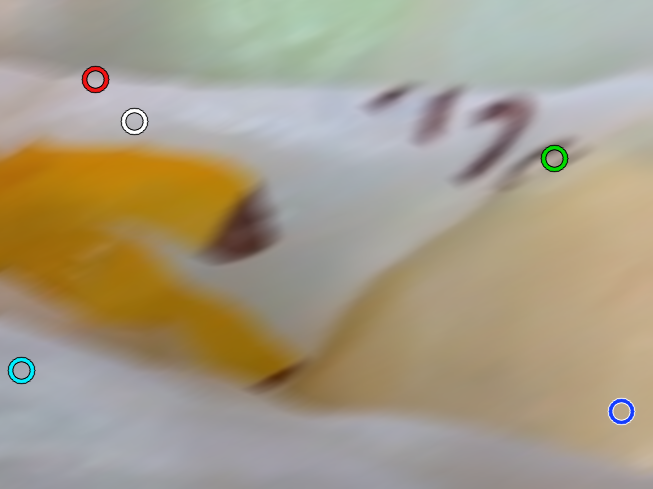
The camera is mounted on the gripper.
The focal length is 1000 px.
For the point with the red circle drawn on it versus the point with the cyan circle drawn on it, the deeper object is the point with the red circle drawn on it.
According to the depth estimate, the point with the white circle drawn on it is 10.9 centimetres from the camera.
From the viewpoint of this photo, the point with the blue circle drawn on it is 12.6 centimetres away.
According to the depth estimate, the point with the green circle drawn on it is 11.5 centimetres from the camera.
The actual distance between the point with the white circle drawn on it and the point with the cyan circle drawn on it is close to 3.5 centimetres.
